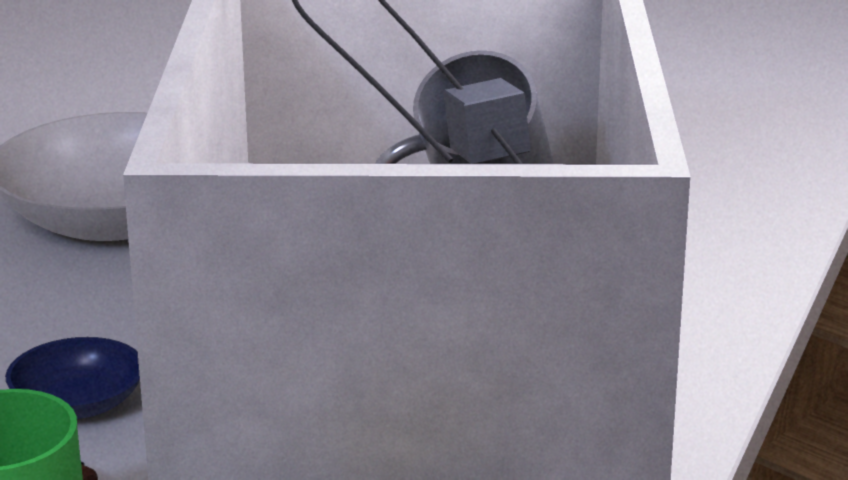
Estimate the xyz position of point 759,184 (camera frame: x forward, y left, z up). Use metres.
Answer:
(1.373, -0.247, 0.041)

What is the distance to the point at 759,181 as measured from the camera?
137.8 cm

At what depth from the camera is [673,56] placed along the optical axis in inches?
63.53

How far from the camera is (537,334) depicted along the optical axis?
88.9cm

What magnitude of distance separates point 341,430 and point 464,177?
0.149 meters

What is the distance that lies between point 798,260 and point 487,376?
429 millimetres

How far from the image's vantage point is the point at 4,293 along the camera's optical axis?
1.223m

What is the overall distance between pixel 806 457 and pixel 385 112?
1.159 m

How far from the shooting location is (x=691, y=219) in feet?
4.330

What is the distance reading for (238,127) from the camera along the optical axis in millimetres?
1196

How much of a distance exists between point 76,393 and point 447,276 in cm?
32.0

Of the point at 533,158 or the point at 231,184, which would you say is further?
the point at 533,158

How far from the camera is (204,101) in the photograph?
1.033 metres

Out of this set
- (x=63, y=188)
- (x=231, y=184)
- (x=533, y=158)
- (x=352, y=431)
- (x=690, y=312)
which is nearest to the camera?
(x=231, y=184)

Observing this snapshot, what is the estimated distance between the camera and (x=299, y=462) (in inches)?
36.33

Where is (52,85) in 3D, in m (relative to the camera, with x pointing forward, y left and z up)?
(1.558, 0.311, 0.129)

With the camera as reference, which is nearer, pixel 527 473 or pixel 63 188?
pixel 527 473

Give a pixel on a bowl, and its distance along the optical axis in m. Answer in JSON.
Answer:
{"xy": [79, 372], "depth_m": 1.120}
